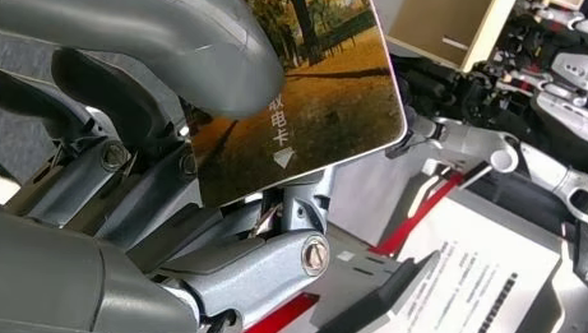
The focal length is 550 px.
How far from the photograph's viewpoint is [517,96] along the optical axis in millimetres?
2143

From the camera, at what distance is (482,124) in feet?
6.511

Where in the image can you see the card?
(315,12)

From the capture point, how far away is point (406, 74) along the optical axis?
218.6cm

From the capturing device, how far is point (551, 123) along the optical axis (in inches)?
77.39

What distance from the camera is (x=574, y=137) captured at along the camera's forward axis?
1919 mm
